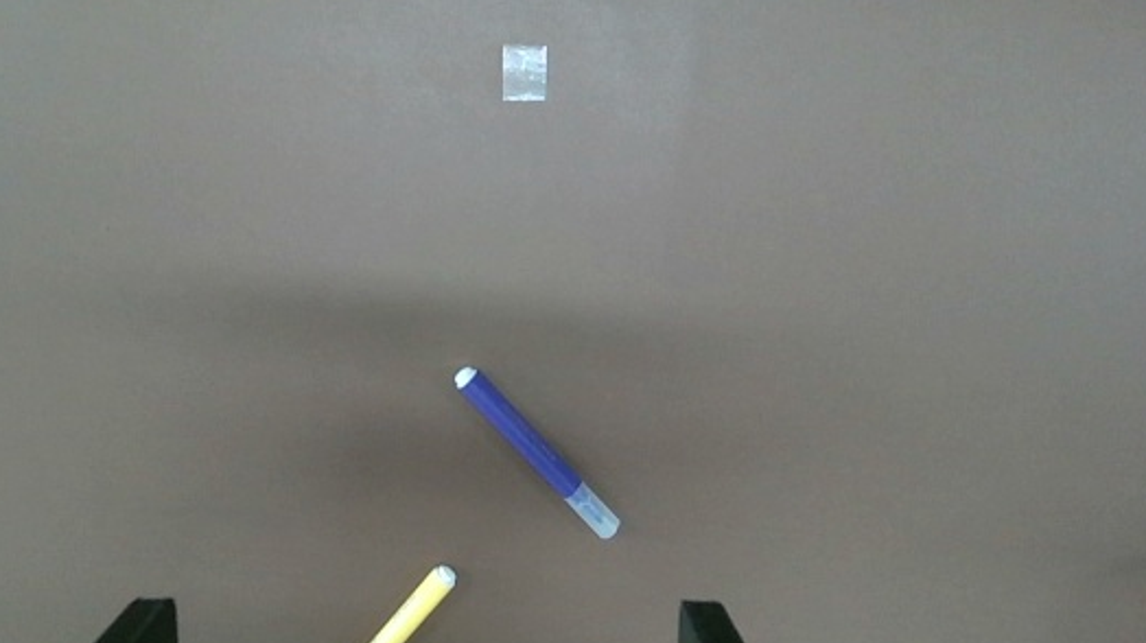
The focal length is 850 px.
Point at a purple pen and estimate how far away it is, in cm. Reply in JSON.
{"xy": [480, 390], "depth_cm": 48.8}
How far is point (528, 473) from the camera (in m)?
0.504
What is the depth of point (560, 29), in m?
0.462
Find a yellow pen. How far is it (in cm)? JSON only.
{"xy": [440, 580], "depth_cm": 50.5}
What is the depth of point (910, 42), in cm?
46.1
